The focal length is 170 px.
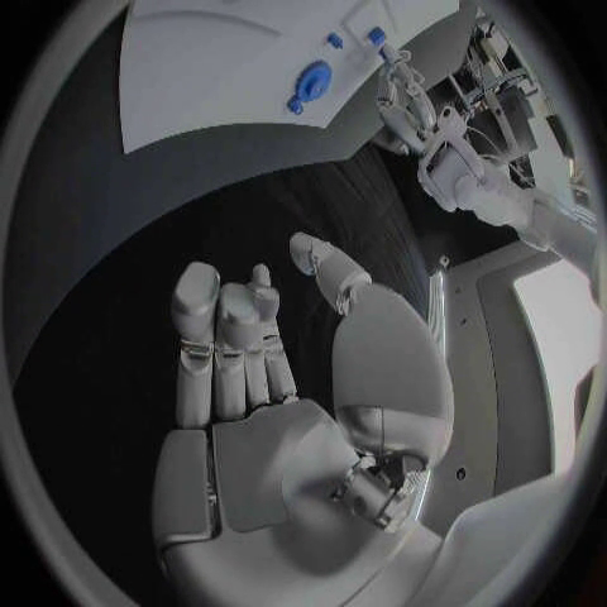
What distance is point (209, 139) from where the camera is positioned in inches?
6.68

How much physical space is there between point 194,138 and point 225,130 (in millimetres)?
48

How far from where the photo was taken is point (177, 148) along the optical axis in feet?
0.465

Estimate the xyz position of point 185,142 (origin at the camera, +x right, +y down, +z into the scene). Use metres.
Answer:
(-0.137, -0.155, 0.143)

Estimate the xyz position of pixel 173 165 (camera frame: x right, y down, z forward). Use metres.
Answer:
(-0.161, -0.143, 0.157)

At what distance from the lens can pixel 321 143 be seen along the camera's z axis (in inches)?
16.02

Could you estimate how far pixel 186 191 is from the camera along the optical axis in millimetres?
218

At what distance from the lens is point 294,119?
240 millimetres

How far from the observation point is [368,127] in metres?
0.465

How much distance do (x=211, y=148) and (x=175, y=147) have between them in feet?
0.201

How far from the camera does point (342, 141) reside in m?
0.473

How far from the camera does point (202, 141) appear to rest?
16.3 cm

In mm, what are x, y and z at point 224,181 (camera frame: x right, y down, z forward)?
(-142, -187, 279)

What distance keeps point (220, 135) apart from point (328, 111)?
0.236 metres

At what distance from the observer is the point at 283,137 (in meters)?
0.280

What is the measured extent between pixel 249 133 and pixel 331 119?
231 millimetres
